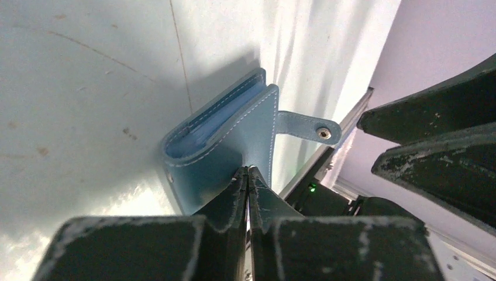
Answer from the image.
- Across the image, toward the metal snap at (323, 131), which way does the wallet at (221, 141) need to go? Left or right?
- right
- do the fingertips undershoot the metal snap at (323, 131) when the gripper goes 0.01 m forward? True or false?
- true
